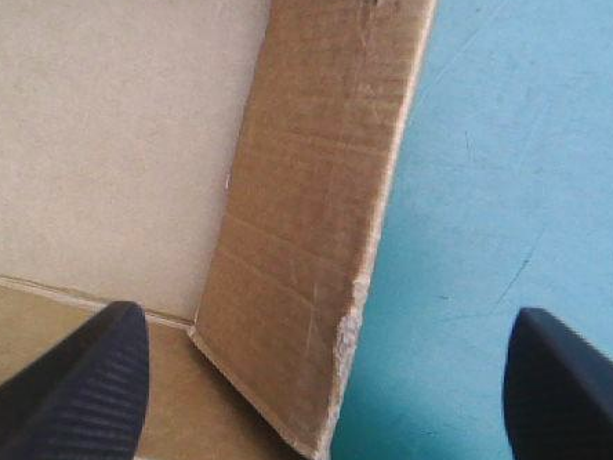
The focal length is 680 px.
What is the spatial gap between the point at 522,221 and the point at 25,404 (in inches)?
9.38

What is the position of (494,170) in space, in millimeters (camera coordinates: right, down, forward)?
(80, -25, 287)

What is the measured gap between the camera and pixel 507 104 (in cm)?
28.5

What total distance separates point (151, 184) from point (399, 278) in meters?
0.11

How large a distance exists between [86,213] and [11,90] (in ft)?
0.20

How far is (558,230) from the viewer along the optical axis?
0.942ft

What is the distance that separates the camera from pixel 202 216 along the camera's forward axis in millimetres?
288

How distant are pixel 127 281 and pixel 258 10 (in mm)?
126

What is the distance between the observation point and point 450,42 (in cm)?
28.4

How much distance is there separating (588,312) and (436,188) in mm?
81

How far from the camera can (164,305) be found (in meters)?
0.29

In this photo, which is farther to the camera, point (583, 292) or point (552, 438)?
point (583, 292)

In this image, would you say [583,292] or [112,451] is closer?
[112,451]

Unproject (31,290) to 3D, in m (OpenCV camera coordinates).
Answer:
(-0.114, 0.025, 0.290)

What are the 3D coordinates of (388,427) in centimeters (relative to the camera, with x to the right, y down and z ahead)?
(3.5, 8.2, 29.4)

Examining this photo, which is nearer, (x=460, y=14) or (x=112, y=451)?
(x=112, y=451)

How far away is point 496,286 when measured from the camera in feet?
0.95

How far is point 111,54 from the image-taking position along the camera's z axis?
0.29 meters

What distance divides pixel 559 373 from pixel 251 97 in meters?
0.20

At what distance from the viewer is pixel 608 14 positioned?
28.0 cm

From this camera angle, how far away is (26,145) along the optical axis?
0.952ft
